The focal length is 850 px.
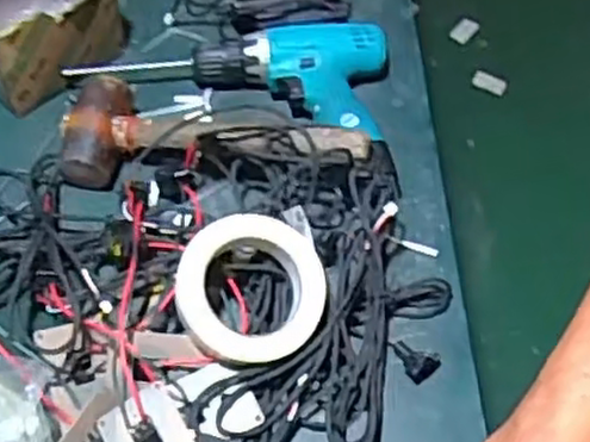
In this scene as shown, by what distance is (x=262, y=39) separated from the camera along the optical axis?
0.84 metres

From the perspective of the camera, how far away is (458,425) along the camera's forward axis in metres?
0.67

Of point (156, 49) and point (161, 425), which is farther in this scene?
point (156, 49)

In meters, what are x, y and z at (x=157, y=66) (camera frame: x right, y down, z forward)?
(-0.132, -0.146, 0.833)

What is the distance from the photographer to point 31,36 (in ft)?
2.51

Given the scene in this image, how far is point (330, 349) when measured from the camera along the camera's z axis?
2.204 ft

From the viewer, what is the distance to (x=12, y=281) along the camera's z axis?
0.68 m

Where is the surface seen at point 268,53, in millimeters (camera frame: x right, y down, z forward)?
(-25, -158, 834)

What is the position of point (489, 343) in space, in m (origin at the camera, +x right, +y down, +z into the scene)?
(0.343, 0.219, 1.502)

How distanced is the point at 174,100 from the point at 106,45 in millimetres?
82

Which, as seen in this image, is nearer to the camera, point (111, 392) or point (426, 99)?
point (111, 392)

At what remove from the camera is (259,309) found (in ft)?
2.30

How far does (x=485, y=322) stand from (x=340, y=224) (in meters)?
0.82

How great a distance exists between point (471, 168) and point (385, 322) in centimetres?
104.7

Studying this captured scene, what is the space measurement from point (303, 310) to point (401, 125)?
274mm

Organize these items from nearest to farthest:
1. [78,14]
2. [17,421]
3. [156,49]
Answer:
[17,421] → [78,14] → [156,49]

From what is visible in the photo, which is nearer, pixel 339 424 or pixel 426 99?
pixel 339 424

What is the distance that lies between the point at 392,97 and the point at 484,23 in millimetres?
1158

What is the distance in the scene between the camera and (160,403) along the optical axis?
61.4cm

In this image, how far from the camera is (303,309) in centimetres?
65.3

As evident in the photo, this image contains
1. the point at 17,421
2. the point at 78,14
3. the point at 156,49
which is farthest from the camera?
the point at 156,49

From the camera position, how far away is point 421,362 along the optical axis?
26.88 inches

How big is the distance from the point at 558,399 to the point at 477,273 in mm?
1143
